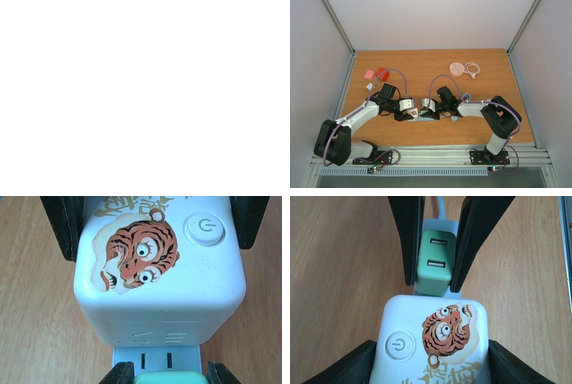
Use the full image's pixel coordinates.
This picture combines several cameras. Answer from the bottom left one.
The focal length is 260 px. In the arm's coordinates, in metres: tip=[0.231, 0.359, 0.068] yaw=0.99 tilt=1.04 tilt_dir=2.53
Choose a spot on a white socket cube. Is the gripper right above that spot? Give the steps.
White socket cube: at (156, 246)
Where the gripper would land: (169, 377)
Error right in the image ~ -0.006 m
Error up in the image ~ 0.033 m
Image right, in the arm's axes = (cos(yaw), sin(yaw)) = (cos(0.99), sin(0.99)) = (0.549, 0.836)
Image up, in the arm's axes = (-sin(yaw), cos(yaw)) = (-0.836, 0.549)
Move = error right * image right + error up * image up = -0.006 * (0.549, 0.836) + 0.033 * (-0.836, 0.549) = (-0.031, 0.013) m
Goal = tip + move = (0.231, 0.359) + (-0.031, 0.013) = (0.200, 0.372) m
Distance to move = sqrt((-0.031)**2 + 0.013**2) = 0.034 m
Lined up (within 0.02 m)? 0.034 >= 0.02, so no
